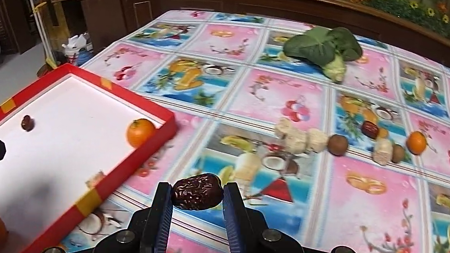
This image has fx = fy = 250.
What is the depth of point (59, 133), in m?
0.298
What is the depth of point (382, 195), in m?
0.200
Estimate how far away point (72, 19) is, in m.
1.783
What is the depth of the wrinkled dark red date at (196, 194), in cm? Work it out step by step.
True span ~ 1.8 cm
Edges: (193, 175), (199, 210)
Apparent span = sqrt((199 - 193)**2 + (210 - 175)**2) = 36 px
Depth = focal length * true span / apparent span = 250 * 1.8 / 36 = 12.5 cm
